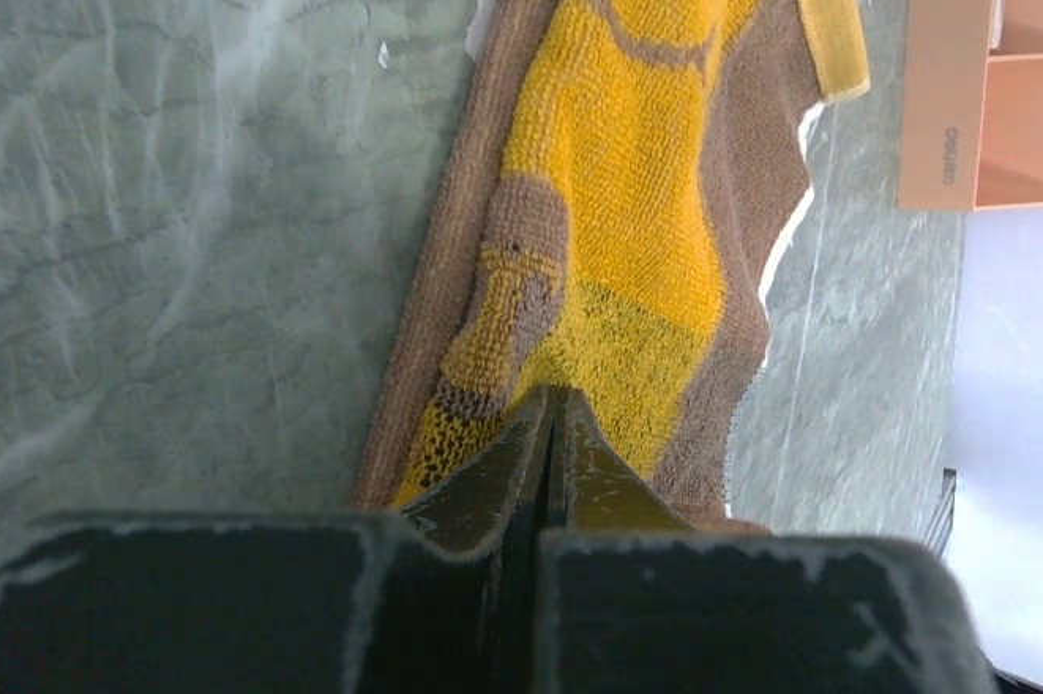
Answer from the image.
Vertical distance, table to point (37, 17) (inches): 0.0
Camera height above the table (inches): 4.1
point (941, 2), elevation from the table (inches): 0.7
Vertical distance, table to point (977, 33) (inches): 1.4
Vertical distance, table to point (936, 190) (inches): 0.8
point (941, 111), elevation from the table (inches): 0.8
